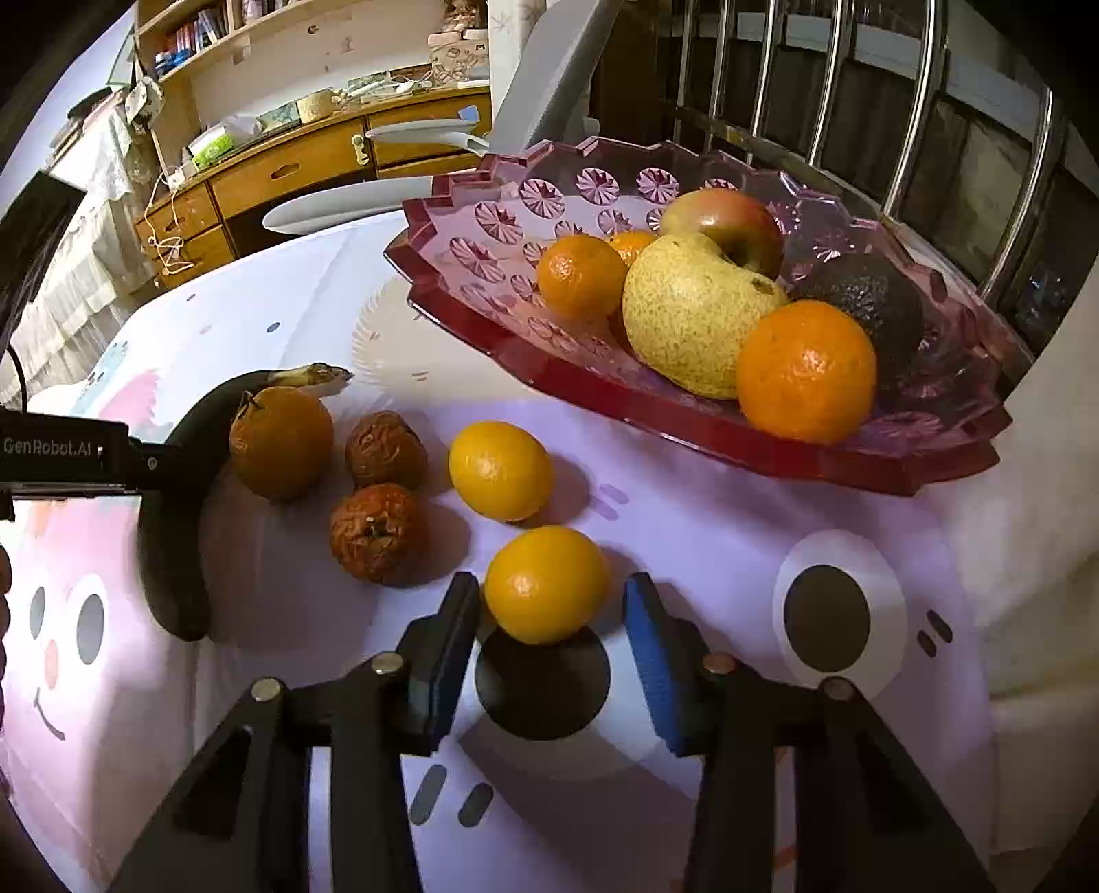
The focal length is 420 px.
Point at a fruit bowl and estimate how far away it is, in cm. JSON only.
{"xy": [471, 246], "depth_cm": 16.0}
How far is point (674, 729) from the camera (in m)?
0.07
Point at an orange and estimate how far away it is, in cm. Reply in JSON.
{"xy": [807, 367], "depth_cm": 9.3}
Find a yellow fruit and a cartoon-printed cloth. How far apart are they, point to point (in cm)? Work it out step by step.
Yellow fruit: pixel (547, 581), depth ≈ 10.6 cm
Cartoon-printed cloth: pixel (555, 788), depth ≈ 9.6 cm
Offset across the image ≈ 6.3 cm
Depth offset = 10.6 - 9.6 = 1.0 cm
Total distance = √(offset across the image² + depth offset²) = √(6.3² + 1.0²) = 6.4 cm
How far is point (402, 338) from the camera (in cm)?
20.3
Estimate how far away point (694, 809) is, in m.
0.09
